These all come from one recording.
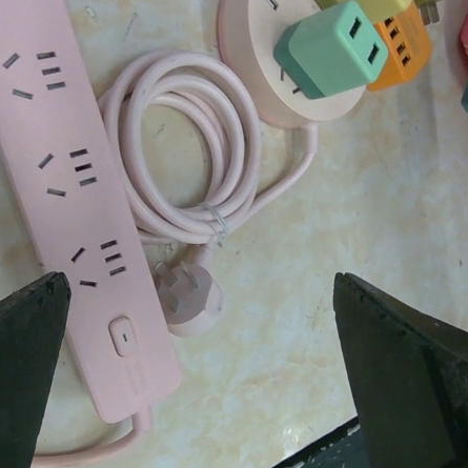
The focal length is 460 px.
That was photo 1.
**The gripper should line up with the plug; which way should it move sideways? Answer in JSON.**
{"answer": "right"}

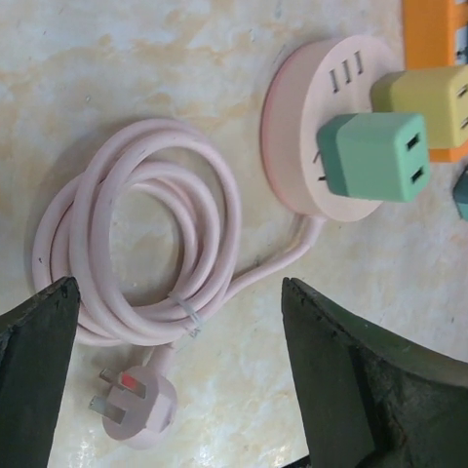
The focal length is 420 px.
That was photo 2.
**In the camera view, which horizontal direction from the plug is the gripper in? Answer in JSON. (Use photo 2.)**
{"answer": "right"}

